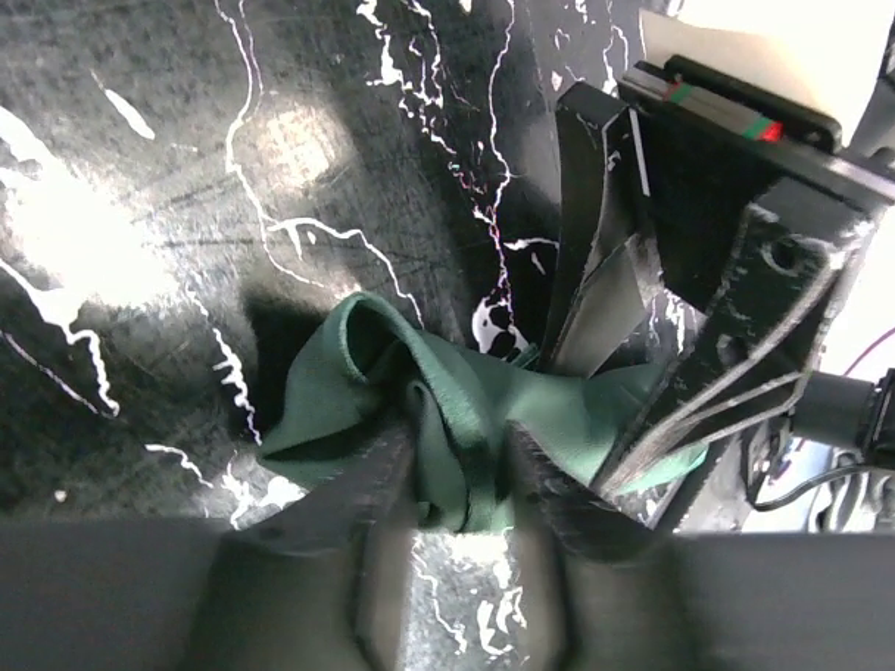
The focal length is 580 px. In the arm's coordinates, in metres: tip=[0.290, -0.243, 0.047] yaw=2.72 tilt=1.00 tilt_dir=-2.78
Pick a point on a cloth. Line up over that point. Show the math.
Cloth: pixel (364, 364)
Spot straight below the gripper: (378, 403)
Error right in the image ≈ -0.022 m
Error up in the image ≈ 0.020 m
Image right, in the arm's axes = (cos(yaw), sin(yaw)) = (cos(2.72), sin(2.72)) = (-0.912, 0.409)
Image up, in the arm's axes = (-sin(yaw), cos(yaw)) = (-0.409, -0.912)
Move = error right × image right + error up × image up = -0.022 × (-0.912, 0.409) + 0.020 × (-0.409, -0.912) = (0.012, -0.027) m
Goal = tip + move = (0.290, -0.243) + (0.012, -0.027) = (0.302, -0.270) m
Length of the move = √(0.012² + (-0.027)²) = 0.030 m
Lined up before moving (within 0.02 m)? 0.030 ≥ 0.02, so no
